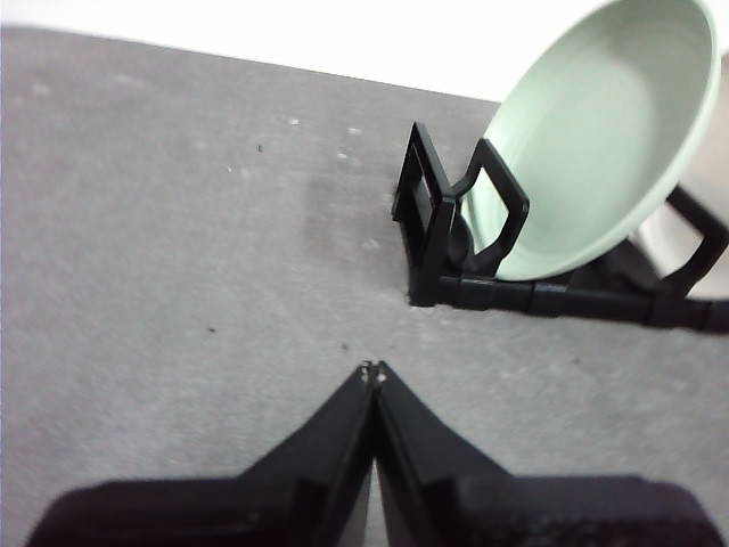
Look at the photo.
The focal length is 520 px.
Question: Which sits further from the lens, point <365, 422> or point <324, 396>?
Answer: Point <324, 396> sits farther back.

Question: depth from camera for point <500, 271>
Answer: Estimated at 348 millimetres.

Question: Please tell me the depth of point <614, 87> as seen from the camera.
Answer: Depth: 340 millimetres.

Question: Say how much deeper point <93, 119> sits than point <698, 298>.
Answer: About 106 millimetres further away.

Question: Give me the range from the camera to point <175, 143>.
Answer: Close to 456 millimetres.

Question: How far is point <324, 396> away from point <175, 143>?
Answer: The distance is about 300 millimetres.

